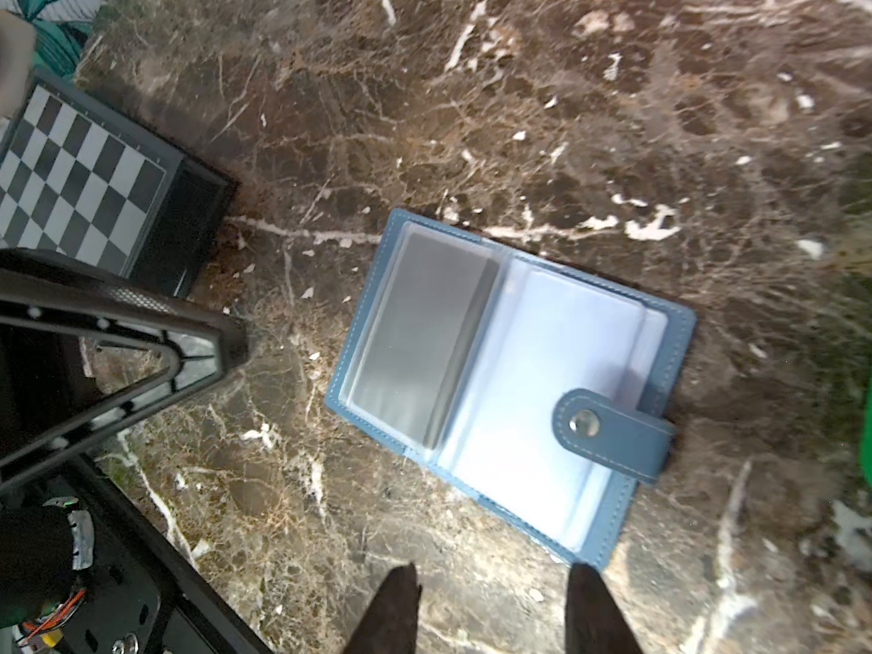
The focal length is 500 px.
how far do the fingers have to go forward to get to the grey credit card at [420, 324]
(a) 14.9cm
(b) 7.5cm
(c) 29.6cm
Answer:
a
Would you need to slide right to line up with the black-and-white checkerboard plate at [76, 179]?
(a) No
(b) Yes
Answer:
a
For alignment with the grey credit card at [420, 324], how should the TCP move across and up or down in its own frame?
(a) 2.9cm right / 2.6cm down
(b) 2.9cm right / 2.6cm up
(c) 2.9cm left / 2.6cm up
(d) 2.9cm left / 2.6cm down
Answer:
d
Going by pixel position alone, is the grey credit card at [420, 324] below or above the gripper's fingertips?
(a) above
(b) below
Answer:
a
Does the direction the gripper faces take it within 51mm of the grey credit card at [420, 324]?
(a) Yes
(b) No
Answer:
a
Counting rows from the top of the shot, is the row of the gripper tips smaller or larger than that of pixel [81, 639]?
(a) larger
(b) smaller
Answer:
b
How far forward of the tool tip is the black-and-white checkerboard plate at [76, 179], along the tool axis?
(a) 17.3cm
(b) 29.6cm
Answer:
b
